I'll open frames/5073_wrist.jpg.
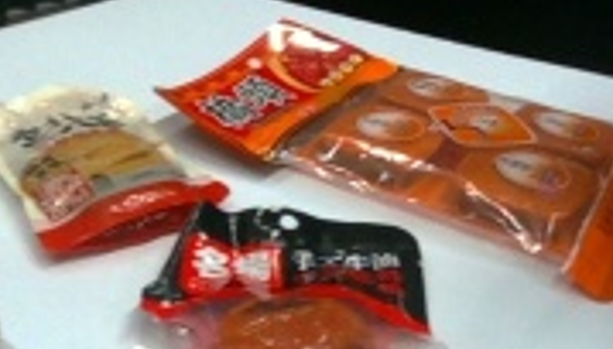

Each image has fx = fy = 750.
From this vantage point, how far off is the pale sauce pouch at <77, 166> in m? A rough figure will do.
Somewhere near 0.36 meters.
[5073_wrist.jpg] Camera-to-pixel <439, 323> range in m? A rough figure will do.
I'd say 0.30 meters.
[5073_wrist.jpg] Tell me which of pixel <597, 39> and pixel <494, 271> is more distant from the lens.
Pixel <597, 39> is the more distant one.
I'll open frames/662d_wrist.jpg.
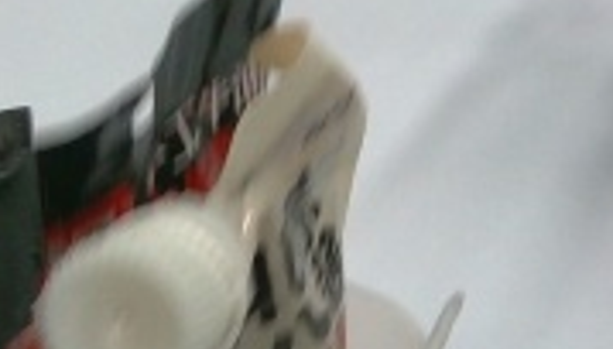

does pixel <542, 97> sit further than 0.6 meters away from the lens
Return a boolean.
False
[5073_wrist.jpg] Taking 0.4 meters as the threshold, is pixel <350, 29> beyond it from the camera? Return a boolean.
True
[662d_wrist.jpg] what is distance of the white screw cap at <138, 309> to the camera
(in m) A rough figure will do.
Its depth is about 0.11 meters.
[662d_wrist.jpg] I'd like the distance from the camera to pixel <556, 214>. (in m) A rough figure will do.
Estimated at 0.33 meters.
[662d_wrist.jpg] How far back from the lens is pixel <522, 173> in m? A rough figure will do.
Around 0.36 meters.
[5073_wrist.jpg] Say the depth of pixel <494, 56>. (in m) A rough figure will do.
Somewhere near 0.60 meters.
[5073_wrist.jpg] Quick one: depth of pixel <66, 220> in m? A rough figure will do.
I'd estimate 0.33 meters.
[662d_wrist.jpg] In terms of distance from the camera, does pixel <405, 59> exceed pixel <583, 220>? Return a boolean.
True
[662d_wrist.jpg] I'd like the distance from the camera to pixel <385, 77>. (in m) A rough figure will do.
0.42 meters or so.
